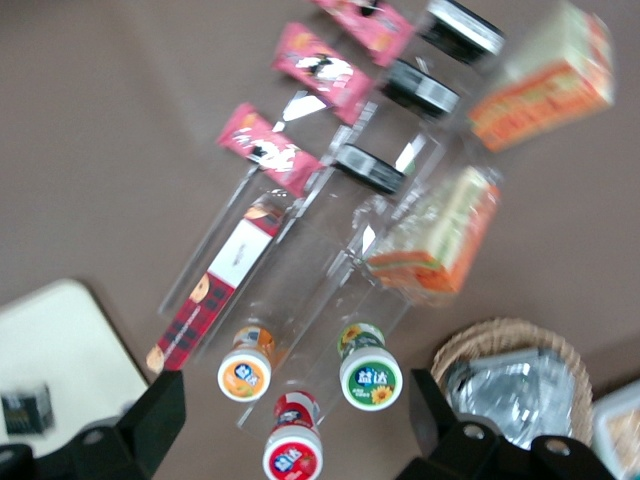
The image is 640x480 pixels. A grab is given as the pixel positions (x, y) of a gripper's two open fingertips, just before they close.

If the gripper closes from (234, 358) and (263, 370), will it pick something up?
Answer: No

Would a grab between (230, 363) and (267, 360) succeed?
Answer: No

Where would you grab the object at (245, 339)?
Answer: [[217, 353], [280, 374]]

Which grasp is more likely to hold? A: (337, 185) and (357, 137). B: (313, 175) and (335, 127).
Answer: A

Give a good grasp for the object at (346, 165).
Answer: [[353, 192], [376, 149]]

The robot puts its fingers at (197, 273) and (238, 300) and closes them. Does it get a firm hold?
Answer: Yes

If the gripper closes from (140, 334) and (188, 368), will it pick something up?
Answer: No

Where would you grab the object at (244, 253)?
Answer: [[196, 274], [237, 302]]

